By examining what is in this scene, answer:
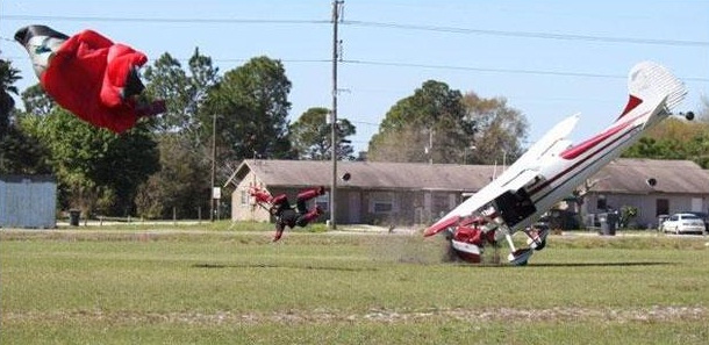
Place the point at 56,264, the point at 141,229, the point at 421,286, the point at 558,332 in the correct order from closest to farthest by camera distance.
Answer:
the point at 558,332 < the point at 421,286 < the point at 56,264 < the point at 141,229

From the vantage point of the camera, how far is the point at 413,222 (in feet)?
203

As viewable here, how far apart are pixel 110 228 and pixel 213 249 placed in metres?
26.8

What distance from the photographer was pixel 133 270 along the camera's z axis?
107ft

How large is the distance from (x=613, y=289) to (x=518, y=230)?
15.0m

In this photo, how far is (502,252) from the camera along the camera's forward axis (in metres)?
44.8

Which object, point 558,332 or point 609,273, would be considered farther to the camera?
point 609,273

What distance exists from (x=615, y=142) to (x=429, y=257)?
752 centimetres

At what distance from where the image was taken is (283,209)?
40125 mm

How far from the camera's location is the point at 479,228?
41562 mm

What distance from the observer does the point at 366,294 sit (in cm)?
2580

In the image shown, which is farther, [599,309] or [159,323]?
[599,309]

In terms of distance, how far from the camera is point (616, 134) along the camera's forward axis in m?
42.8

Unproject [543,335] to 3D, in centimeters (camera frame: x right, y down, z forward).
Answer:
(276, 238, 1897)

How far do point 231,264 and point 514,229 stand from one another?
1047 cm

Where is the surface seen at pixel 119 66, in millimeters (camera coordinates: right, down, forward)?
(-2224, -1000, 12250)

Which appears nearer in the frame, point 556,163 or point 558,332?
point 558,332

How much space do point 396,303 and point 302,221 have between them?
16370mm

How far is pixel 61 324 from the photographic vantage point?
1912 centimetres

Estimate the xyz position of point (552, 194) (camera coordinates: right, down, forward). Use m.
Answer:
(6.57, 0.73, 42.97)

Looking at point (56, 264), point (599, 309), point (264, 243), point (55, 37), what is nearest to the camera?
point (55, 37)

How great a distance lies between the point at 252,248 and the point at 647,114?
16587 millimetres

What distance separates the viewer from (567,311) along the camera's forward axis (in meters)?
23.2
